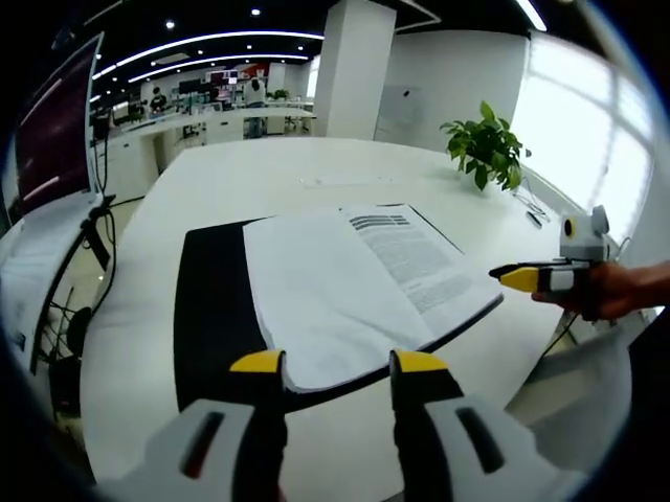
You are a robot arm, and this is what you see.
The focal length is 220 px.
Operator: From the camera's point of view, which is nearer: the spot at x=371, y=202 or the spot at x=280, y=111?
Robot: the spot at x=371, y=202
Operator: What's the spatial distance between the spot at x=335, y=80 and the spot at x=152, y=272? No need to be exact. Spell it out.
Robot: two hundred eighty-four centimetres
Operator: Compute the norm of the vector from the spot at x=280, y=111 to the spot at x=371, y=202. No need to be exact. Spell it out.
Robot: two hundred fifty-two centimetres
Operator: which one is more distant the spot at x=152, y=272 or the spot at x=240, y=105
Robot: the spot at x=240, y=105
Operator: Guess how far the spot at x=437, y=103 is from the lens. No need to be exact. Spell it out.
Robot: two hundred twenty-seven centimetres
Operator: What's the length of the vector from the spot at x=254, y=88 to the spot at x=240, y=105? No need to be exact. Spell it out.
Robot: forty-seven centimetres
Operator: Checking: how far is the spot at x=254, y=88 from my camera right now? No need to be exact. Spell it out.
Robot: three hundred twenty-six centimetres
